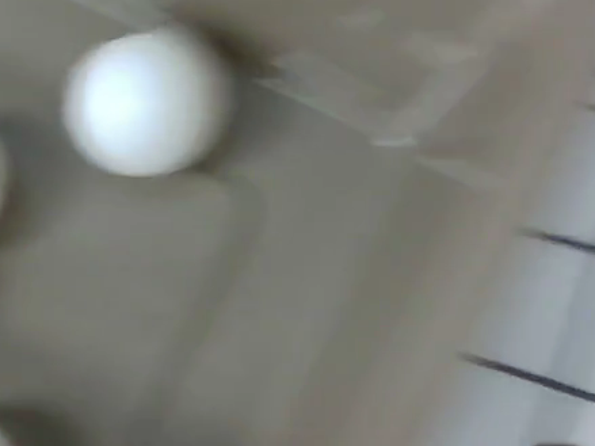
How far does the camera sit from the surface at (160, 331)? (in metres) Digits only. 0.330
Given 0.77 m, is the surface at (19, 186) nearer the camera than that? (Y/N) Y.
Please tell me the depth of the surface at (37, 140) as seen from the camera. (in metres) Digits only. 0.337
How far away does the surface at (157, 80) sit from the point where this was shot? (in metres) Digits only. 0.305
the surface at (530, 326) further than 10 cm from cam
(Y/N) Y.
